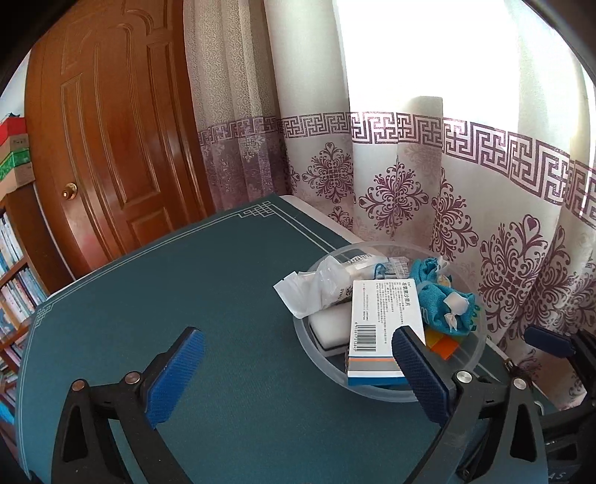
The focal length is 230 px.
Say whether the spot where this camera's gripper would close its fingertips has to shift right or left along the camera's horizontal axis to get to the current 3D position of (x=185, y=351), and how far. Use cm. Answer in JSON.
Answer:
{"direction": "left", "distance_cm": 5.1}

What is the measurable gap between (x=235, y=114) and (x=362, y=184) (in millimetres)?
372

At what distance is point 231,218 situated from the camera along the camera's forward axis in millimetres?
498

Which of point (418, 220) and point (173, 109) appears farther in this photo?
point (173, 109)

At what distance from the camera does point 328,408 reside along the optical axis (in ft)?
0.596

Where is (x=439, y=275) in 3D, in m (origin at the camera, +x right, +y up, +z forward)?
(0.157, -0.015, 0.225)

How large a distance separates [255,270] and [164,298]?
0.155 metres

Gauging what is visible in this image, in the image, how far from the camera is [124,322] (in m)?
0.274

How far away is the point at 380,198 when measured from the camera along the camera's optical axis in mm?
336

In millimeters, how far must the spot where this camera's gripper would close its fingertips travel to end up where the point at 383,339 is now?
83

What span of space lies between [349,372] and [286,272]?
0.667ft

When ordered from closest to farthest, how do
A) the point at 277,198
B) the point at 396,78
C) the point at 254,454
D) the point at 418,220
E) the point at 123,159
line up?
the point at 254,454
the point at 396,78
the point at 418,220
the point at 277,198
the point at 123,159

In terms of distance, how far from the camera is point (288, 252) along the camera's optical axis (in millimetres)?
378

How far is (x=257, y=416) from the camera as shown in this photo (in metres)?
0.180

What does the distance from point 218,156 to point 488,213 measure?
571 millimetres

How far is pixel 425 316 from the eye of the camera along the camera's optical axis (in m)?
0.182

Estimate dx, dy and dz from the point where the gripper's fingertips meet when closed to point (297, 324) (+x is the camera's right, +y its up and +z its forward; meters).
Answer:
(-0.002, -0.028, 0.093)

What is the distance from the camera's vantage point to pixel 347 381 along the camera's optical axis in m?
0.170

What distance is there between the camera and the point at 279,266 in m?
0.351

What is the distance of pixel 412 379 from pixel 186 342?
0.331 ft

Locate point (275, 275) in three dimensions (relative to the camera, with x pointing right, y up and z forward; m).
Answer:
(-0.036, -0.020, 0.336)

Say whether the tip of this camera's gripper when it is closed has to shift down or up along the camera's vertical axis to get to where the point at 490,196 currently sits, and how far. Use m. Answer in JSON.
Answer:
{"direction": "up", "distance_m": 0.110}

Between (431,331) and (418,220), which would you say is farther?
(418,220)

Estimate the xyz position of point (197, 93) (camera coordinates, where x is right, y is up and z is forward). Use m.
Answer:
(-0.283, 0.465, 0.459)

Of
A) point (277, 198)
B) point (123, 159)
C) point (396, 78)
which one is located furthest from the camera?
point (123, 159)

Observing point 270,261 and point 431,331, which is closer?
point 431,331

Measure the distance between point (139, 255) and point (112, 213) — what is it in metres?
0.563
